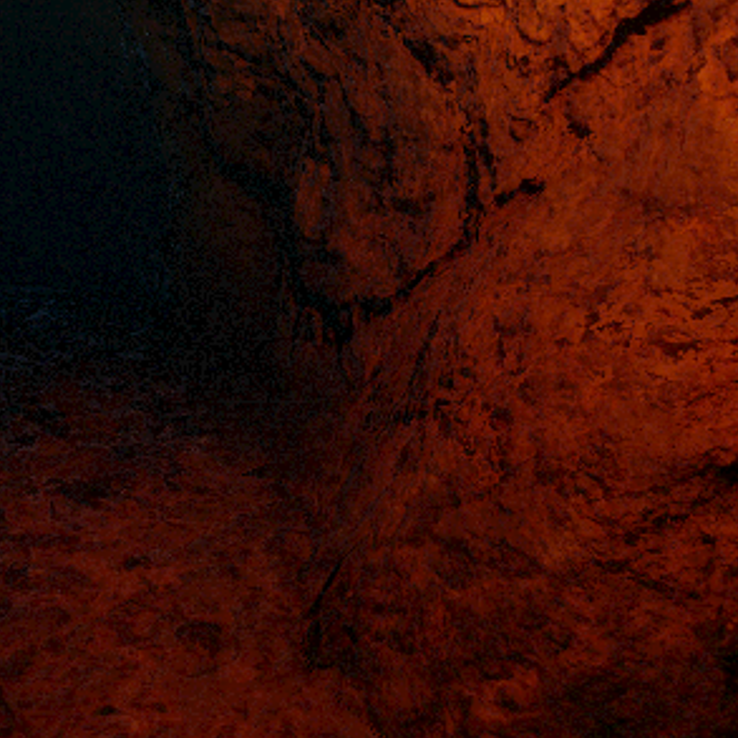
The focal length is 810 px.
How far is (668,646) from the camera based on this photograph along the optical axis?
1.75 meters

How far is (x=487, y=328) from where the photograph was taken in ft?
7.97

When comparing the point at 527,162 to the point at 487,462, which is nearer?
the point at 487,462

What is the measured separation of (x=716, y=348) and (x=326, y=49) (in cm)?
262

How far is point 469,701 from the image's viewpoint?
6.22 feet

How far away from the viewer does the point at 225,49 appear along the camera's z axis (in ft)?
13.6

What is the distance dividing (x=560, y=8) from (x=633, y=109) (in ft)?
1.70

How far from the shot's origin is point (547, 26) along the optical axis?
8.68 feet

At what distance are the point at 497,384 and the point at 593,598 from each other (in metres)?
0.63

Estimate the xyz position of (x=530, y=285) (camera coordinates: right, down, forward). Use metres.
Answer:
(0.45, -0.25, 2.38)

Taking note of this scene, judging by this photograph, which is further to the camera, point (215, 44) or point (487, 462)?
point (215, 44)

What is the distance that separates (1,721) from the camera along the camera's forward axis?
1.92 metres

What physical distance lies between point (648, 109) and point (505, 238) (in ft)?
1.92

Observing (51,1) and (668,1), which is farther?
(51,1)

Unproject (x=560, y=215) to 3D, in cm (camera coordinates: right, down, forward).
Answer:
(55, -47, 245)

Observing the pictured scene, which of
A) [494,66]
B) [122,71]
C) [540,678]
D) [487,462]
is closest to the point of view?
[540,678]

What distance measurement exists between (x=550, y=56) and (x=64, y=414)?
8.61 feet

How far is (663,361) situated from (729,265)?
9.9 inches

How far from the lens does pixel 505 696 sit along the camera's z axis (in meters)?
1.86

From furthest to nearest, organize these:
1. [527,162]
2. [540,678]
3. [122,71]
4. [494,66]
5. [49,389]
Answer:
[122,71] → [49,389] → [494,66] → [527,162] → [540,678]

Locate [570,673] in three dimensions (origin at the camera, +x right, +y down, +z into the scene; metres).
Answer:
(0.39, 0.60, 1.79)

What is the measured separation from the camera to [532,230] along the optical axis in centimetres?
252

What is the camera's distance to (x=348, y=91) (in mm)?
3657
